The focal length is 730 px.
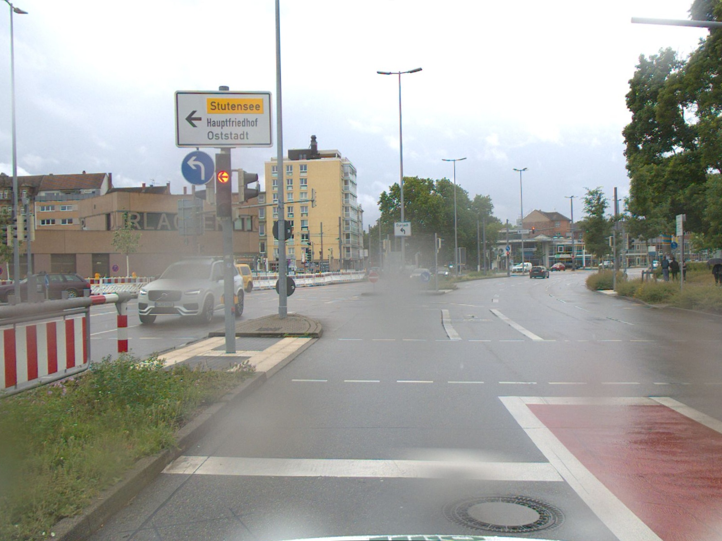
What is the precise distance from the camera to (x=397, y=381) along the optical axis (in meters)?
9.91

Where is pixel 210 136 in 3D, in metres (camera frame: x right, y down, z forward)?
(-2.67, -2.28, 13.06)

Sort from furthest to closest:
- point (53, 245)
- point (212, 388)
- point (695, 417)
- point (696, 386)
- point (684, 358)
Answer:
point (53, 245), point (684, 358), point (696, 386), point (212, 388), point (695, 417)

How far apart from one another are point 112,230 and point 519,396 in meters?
55.6

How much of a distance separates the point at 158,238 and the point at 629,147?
37.8m

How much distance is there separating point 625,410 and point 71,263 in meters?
54.9

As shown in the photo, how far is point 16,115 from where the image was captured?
31.6m

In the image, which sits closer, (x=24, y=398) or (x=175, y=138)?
(x=24, y=398)

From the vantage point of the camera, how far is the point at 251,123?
1311cm

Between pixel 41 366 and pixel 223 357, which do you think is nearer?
pixel 41 366

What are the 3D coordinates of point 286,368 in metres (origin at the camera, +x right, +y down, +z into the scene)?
(-1.16, 1.45, 11.38)

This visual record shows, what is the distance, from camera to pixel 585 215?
173 feet

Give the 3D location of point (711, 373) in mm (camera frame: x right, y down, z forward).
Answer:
(5075, 1432, 10371)

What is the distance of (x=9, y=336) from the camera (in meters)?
6.56

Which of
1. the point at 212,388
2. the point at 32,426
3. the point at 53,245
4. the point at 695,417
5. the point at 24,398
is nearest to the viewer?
the point at 32,426

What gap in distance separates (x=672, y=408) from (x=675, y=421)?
27.9 inches

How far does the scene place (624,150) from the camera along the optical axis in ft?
184

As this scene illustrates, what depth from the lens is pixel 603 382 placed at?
387 inches

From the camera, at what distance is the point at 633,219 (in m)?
33.1

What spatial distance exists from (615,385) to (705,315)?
49.8 feet

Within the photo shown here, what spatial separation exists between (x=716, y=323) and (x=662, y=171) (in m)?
30.1

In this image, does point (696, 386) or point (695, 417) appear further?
point (696, 386)

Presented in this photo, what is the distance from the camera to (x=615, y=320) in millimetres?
20864
